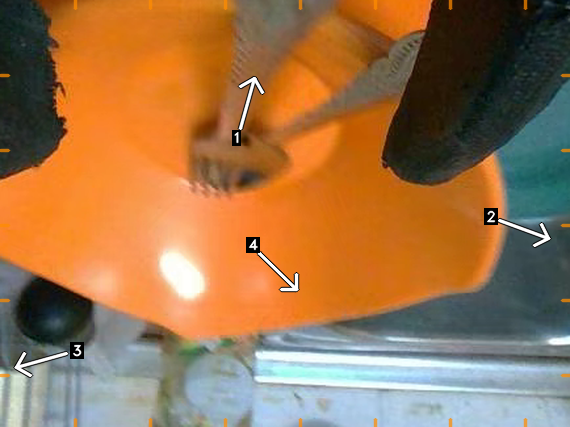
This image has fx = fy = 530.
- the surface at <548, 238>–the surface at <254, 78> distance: 49.1cm
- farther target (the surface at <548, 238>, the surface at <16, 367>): The surface at <548, 238>
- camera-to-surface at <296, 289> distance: 26.3cm
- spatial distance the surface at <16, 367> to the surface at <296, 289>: 27.1cm
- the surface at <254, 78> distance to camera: 14.1cm
